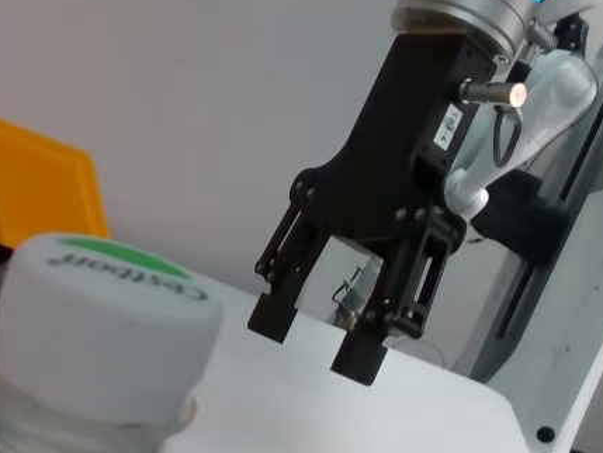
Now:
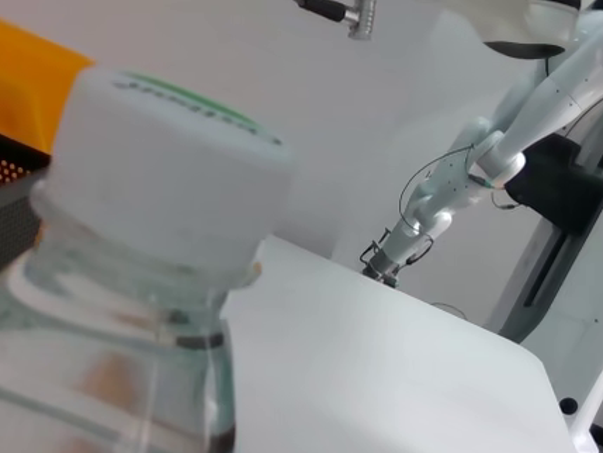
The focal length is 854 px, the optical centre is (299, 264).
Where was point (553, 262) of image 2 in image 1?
[522, 293]
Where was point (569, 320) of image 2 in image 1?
[542, 349]
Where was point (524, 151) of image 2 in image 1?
[487, 187]
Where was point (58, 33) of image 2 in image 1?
[18, 103]
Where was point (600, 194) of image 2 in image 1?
[564, 226]
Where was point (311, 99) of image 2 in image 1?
[270, 156]
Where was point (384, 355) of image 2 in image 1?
[350, 410]
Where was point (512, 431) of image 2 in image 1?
out of view
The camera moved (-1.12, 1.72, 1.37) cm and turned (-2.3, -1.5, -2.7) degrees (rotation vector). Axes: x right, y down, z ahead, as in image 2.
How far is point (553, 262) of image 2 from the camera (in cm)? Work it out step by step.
Match in image 1: (522, 293)
Lens distortion: small
Without the rotation = (522, 293) rotated by (2.3, 1.5, 2.7) degrees = (545, 270)
Parallax in x = 545 − 553 = -8 px, too small to triangulate
Depth by eye ≈ 193.4 cm
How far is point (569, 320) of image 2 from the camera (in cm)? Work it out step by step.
Match in image 1: (542, 349)
Lens distortion: small
Without the rotation = (542, 349) rotated by (2.3, 1.5, 2.7) degrees = (562, 327)
Parallax in x = 562 − 569 = -7 px, too small to triangulate
Depth by eye ≈ 190.3 cm
